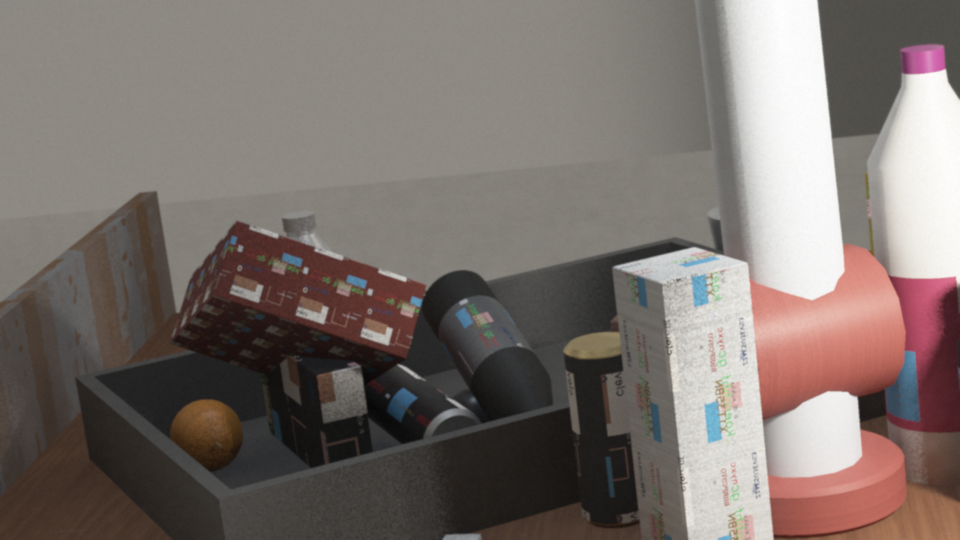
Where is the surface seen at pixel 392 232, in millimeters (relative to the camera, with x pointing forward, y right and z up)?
(5566, -235, 100)

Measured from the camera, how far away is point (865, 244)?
189.96 inches

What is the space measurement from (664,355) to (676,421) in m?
0.045

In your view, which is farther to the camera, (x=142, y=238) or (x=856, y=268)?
(x=142, y=238)

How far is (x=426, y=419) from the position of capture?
1.617 meters

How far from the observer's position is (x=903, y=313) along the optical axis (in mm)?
1474

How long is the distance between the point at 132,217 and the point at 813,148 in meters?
0.961

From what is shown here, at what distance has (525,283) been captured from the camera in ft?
6.358

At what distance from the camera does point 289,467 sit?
5.580 ft

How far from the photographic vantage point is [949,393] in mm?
1473

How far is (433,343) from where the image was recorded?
1.908 m

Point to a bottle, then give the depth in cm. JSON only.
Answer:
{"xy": [486, 346], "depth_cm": 165.5}

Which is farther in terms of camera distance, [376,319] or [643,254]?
[643,254]

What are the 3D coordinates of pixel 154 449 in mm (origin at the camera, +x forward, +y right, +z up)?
(1568, -246, -136)

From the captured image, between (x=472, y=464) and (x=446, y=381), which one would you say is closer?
(x=472, y=464)

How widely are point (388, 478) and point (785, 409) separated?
285 millimetres

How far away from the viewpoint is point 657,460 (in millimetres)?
1383

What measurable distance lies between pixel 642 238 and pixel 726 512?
3.795 m
